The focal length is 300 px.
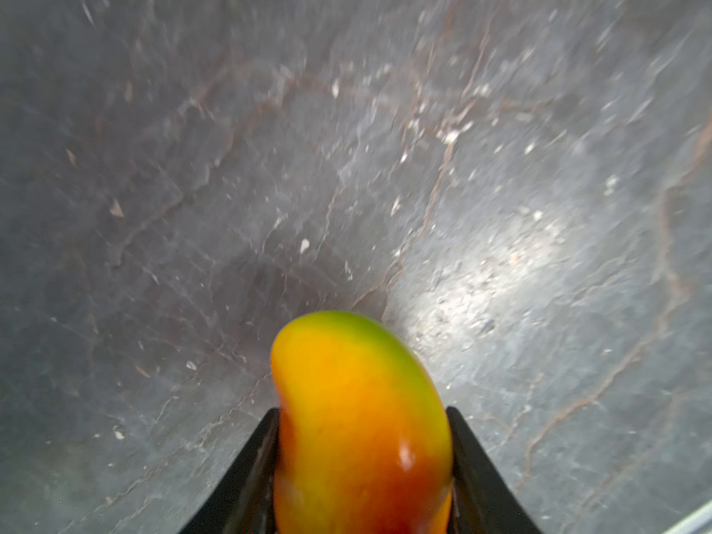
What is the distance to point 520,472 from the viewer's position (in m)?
0.146

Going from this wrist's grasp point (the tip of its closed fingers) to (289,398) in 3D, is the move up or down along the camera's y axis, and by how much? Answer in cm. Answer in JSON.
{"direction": "up", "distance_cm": 1.7}

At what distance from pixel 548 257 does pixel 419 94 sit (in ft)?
0.276

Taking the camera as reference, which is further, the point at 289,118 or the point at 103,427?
the point at 103,427

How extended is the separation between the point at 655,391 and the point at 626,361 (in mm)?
21

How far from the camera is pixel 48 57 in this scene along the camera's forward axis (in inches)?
4.25

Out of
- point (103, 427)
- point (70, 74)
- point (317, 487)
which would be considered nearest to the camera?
point (317, 487)

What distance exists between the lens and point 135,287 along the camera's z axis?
12.5 cm

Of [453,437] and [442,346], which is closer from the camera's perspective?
[453,437]

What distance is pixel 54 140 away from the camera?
0.113 meters

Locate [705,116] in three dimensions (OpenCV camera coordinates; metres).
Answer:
(0.142, -0.057, 0.120)

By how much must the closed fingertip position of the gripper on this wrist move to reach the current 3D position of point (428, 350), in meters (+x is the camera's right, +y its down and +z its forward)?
(0.032, -0.014, 0.037)

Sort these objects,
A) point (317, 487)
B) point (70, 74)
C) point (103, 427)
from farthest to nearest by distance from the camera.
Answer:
point (103, 427) > point (70, 74) > point (317, 487)

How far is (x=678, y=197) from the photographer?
0.125 meters

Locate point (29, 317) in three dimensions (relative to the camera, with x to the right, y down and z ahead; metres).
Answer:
(-0.138, 0.020, 0.126)

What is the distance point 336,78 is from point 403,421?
0.365 feet

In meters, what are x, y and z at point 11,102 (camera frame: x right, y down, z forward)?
(-0.129, -0.058, 0.110)

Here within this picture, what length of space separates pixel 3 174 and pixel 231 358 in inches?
4.36

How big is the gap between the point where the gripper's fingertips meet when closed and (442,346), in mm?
56

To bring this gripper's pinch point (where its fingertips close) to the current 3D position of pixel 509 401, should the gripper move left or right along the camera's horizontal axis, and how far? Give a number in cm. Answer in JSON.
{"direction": "right", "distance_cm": 7.1}

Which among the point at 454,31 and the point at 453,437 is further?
the point at 454,31

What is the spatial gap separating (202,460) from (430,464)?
4.77 inches

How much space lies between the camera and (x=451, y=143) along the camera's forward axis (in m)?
0.119

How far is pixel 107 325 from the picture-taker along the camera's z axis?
0.127 metres

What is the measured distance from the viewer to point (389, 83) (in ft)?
0.374

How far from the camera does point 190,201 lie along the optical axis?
119 millimetres

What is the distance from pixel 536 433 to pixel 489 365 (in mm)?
41
